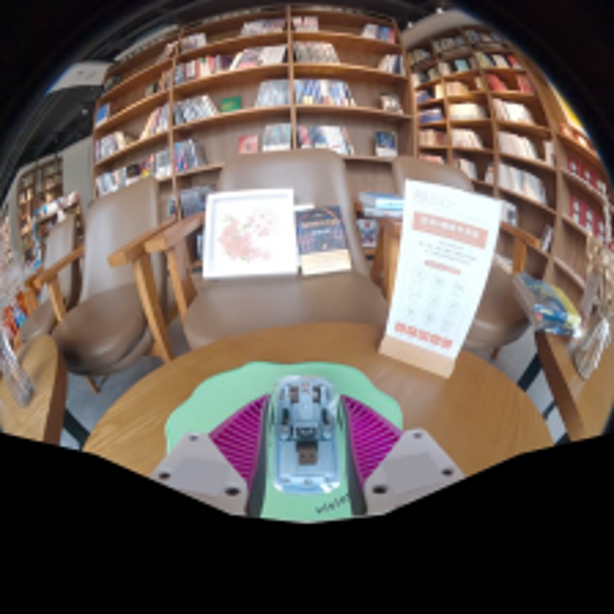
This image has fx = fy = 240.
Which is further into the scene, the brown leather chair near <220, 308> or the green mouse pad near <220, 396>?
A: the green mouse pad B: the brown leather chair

B

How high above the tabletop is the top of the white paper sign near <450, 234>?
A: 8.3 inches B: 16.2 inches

A

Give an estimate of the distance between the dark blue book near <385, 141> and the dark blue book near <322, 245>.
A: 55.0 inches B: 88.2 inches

A

